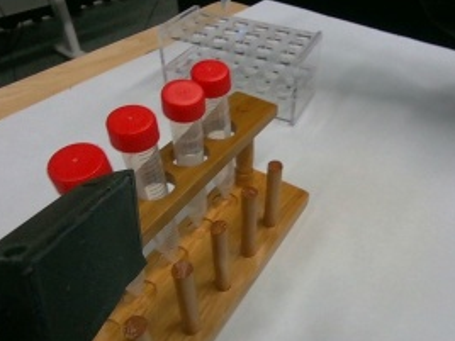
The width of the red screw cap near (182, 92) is 1.9 cm.
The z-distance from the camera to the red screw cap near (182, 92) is 17.5 cm.
